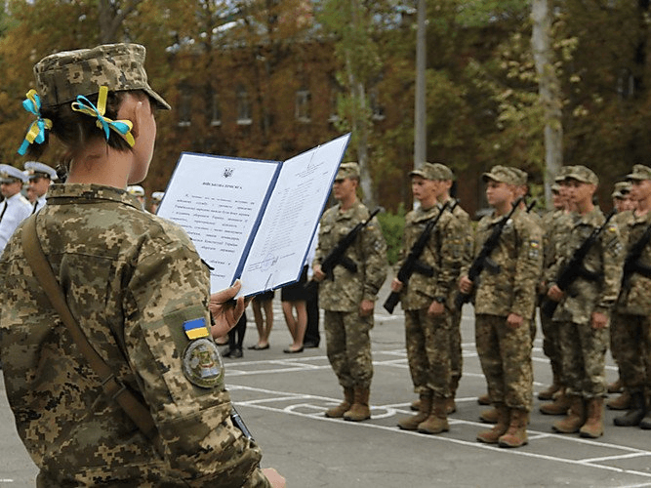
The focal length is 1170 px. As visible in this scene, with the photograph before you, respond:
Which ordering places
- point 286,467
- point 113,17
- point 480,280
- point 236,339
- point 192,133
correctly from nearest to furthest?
point 286,467
point 480,280
point 236,339
point 113,17
point 192,133

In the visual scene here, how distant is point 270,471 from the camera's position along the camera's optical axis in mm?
2764

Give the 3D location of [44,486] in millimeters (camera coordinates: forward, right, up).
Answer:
(2692, -645, -556)

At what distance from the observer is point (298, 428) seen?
945 cm

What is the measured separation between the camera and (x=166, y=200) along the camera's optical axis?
3.61 meters

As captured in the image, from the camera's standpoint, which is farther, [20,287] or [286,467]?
[286,467]

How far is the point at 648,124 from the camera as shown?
38581 mm

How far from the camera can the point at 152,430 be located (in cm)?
254

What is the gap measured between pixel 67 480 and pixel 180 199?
45.1 inches

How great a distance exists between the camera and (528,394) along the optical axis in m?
9.01

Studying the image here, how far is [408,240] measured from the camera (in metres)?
9.94

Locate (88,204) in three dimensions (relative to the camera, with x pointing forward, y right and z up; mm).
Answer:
(2628, -531, 88)

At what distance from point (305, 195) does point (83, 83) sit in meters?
0.89

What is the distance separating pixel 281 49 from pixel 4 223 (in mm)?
33994

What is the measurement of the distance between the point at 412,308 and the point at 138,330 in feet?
24.3

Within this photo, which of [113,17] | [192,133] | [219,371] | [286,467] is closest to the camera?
[219,371]

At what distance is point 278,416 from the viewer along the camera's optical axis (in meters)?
10.0

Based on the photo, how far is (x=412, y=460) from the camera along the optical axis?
27.3 ft

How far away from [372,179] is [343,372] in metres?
31.7

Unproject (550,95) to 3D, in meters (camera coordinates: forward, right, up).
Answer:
(26.59, 5.11, 3.37)

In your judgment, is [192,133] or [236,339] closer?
[236,339]

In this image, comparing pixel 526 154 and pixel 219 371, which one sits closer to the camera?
pixel 219 371

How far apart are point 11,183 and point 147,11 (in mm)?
24107
